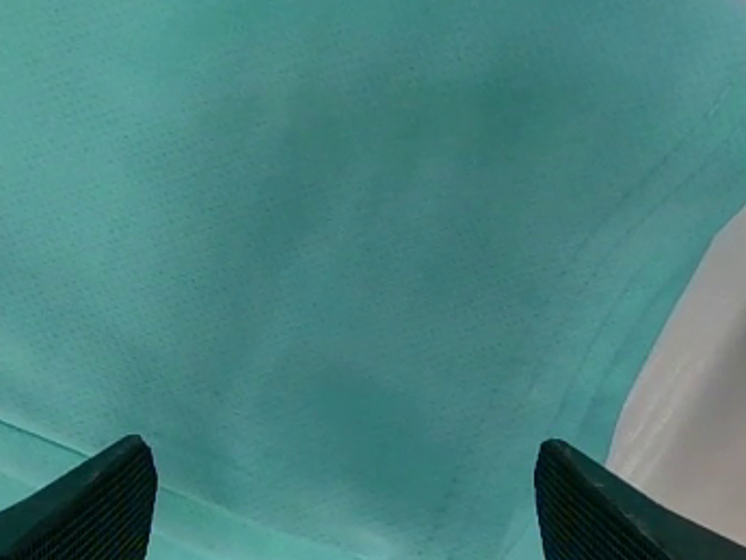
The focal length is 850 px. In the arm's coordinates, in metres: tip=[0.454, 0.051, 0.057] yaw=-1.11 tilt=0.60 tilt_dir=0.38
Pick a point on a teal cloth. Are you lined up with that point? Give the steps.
Teal cloth: pixel (312, 161)
Where the gripper would land if it went straight down: (334, 393)
Offset right in the picture ≈ -0.005 m
Offset up in the picture ≈ 0.049 m
Picture right, in the arm's axes = (cos(yaw), sin(yaw)) = (cos(-1.11), sin(-1.11)) = (0.445, -0.896)
Picture up, in the arm's axes = (-sin(yaw), cos(yaw)) = (0.896, 0.445)
Move = offset right · picture right + offset up · picture up = -0.005 · (0.445, -0.896) + 0.049 · (0.896, 0.445) = (0.042, 0.026) m
New position = tip + move = (0.454, 0.051) + (0.042, 0.026) = (0.496, 0.077) m
Distance to move = √(0.042² + 0.026²) = 0.049 m
Lined up (within 0.02 m)? 0.049 ≥ 0.02, so no
